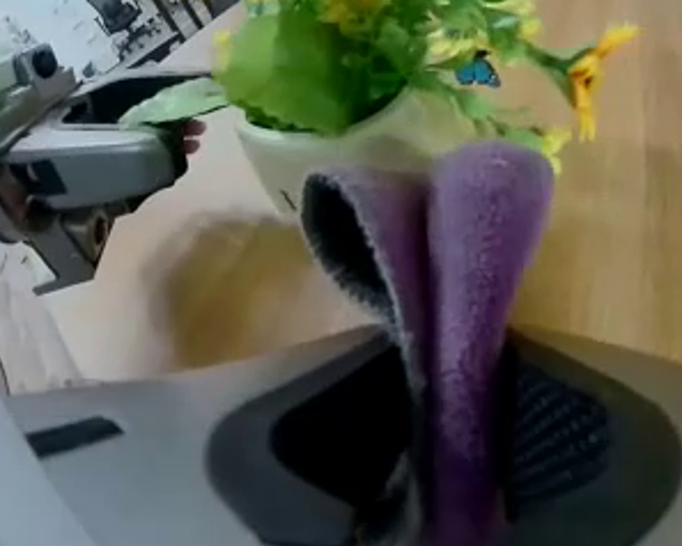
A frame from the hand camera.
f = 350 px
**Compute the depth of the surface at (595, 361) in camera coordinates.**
2.8 inches

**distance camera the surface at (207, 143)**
12.8 inches

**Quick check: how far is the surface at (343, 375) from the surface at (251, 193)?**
8.2 inches

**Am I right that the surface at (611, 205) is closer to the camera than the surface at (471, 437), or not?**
Nope

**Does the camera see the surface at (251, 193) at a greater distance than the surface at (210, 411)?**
Yep

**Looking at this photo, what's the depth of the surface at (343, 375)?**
3.3 inches

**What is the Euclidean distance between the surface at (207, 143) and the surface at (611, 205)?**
13.4 inches

